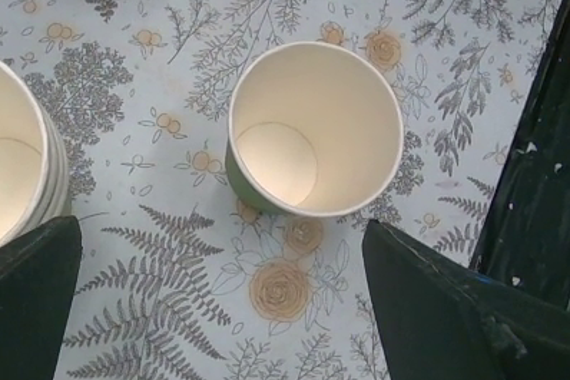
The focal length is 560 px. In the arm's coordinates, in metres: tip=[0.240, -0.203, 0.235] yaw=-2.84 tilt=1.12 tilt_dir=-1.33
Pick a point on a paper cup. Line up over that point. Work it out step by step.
Paper cup: at (315, 121)
Where the gripper would land: (178, 274)
Offset right in the picture ≈ 0.082 m
Offset up in the picture ≈ 0.094 m
Picture right, in the arm's axes = (cos(yaw), sin(yaw)) = (cos(-2.84), sin(-2.84)) = (-0.955, -0.297)
Picture up, in the arm's axes = (-sin(yaw), cos(yaw)) = (0.297, -0.955)
Move = offset right × picture right + offset up × picture up = 0.082 × (-0.955, -0.297) + 0.094 × (0.297, -0.955) = (-0.050, -0.114) m
Target = tip + move = (0.240, -0.203) + (-0.050, -0.114) = (0.190, -0.317) m
Distance to move = √((-0.050)² + (-0.114)²) = 0.124 m
Lined up already (within 0.02 m)? 0.124 ≥ 0.02, so no
